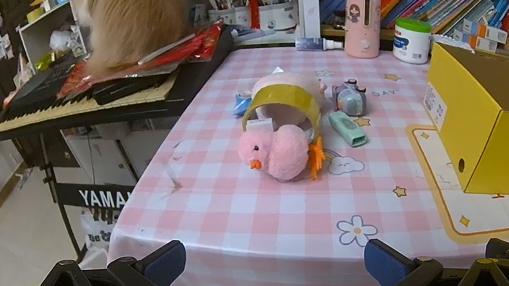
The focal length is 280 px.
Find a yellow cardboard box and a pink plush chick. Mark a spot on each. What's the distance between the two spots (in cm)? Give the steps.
Yellow cardboard box: at (501, 119), depth ≈ 20.4 cm
Pink plush chick: at (279, 153), depth ≈ 28.1 cm
Gap across the image ≈ 22.4 cm
Depth gap = 28.1 - 20.4 = 7.7 cm
Straight-line distance = sqrt(gap across the image^2 + depth gap^2) = sqrt(22.4^2 + 7.7^2) = 23.7 cm
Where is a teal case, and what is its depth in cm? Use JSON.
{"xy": [341, 123], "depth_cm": 36.6}
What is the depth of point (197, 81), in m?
0.528
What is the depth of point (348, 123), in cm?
36.2
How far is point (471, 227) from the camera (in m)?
0.247
